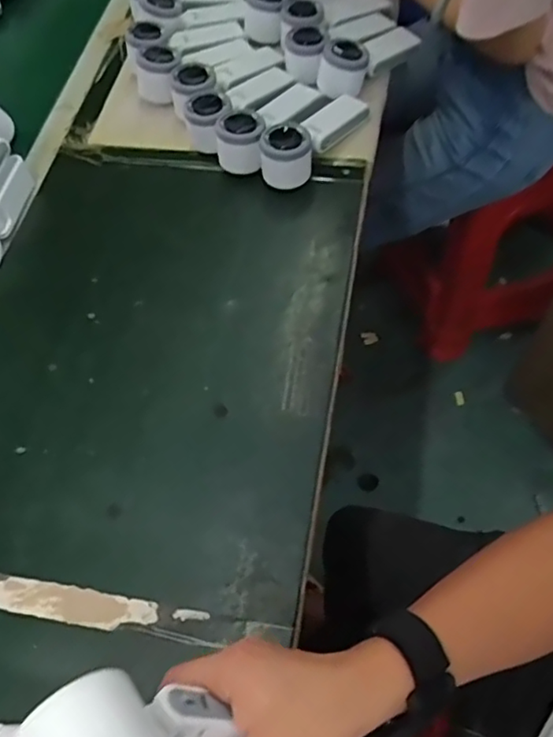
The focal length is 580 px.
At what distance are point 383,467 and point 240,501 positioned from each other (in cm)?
84.4

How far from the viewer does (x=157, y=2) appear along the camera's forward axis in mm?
787

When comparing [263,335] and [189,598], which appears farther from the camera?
[263,335]

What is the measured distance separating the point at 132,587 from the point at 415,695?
247mm

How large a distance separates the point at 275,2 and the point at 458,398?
0.886 meters

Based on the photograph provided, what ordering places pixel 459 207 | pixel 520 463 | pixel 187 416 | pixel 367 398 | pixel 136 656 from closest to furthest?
1. pixel 136 656
2. pixel 187 416
3. pixel 459 207
4. pixel 520 463
5. pixel 367 398

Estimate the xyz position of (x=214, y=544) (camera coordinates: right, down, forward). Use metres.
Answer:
(-0.052, 0.149, 0.490)

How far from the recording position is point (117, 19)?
2.823ft

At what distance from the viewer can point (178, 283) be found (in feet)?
2.087

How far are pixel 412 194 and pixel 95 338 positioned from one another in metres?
0.598

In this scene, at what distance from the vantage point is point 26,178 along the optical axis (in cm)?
71.4

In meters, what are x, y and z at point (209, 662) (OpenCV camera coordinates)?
(-0.038, 0.170, 0.335)

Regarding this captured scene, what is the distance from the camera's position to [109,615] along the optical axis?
47.4 cm

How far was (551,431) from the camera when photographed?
1.178m

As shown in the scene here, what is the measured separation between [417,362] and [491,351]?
209 mm

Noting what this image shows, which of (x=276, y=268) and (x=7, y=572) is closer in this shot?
(x=7, y=572)

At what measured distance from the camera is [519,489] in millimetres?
1205

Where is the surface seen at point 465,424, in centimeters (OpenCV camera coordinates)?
(42.2, 12.4, 129.3)

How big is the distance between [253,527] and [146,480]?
104 mm

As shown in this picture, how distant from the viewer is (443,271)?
116.9 cm

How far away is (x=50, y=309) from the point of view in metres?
0.631

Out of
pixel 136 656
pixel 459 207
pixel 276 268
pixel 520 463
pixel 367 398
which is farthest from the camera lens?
pixel 367 398

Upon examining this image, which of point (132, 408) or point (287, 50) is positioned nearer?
point (132, 408)
